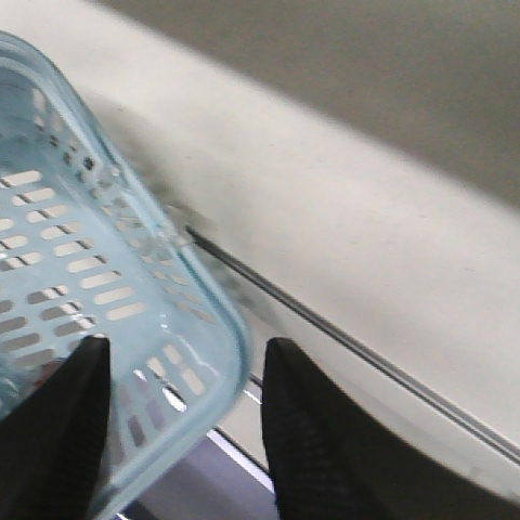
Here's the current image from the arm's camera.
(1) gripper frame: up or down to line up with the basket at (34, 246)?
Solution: Go down.
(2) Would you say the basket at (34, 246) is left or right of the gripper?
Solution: Left, judging by the image.
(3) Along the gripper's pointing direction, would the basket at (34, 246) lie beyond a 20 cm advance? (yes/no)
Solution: yes
